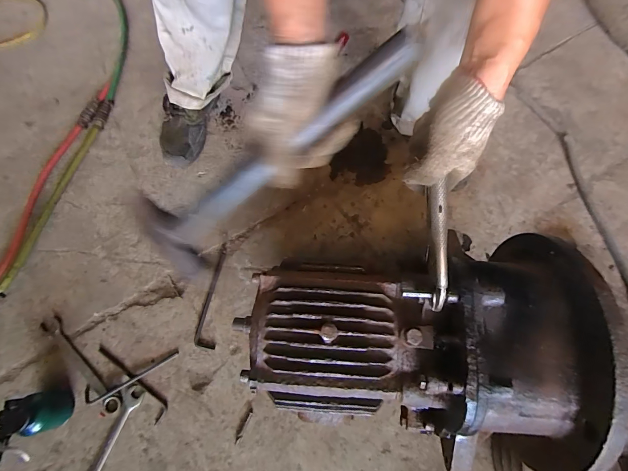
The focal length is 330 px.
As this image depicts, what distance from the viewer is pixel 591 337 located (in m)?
0.336

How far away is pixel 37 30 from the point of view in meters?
0.881

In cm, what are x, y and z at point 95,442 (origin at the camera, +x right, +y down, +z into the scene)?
(-37.8, 35.9, 57.1)

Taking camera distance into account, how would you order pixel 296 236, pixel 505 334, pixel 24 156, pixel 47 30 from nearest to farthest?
pixel 505 334
pixel 296 236
pixel 24 156
pixel 47 30

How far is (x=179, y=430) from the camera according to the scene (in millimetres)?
576

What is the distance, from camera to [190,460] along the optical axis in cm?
56.2

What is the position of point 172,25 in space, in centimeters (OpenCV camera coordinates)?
(-24.3, -36.1, 56.6)

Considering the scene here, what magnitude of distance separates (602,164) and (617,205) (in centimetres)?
10.5

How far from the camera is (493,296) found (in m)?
0.377

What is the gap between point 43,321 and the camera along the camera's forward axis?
63.1 cm

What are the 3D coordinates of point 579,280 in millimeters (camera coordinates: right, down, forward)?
(289, 49, 358)

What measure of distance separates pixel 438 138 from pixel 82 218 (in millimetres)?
716

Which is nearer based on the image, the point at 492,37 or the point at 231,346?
the point at 492,37

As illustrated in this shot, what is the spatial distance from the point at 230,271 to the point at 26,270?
38.2cm

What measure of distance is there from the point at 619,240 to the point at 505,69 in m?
0.625

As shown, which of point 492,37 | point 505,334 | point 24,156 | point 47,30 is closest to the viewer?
point 492,37

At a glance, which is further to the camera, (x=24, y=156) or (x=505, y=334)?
(x=24, y=156)

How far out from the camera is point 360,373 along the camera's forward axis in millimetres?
411

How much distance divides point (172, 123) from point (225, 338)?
1.512ft

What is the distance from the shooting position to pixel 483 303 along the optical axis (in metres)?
0.376

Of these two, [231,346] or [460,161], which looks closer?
[460,161]

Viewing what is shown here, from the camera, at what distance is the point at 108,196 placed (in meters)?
0.720

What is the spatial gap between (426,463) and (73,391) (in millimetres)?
633
